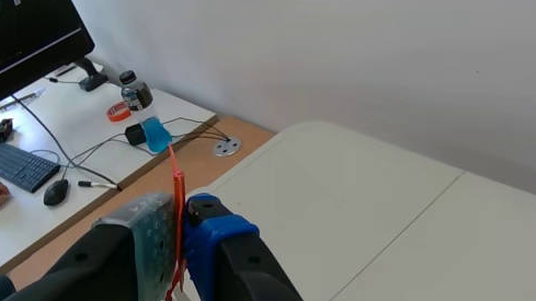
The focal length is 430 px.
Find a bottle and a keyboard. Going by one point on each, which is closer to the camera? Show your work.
Bottle: pixel (136, 93), depth ≈ 105.3 cm
Keyboard: pixel (26, 170), depth ≈ 130.1 cm
Depths: 105.3 < 130.1
Closer: bottle
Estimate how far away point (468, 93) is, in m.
0.605
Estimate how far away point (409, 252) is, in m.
0.460
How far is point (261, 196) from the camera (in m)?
0.593
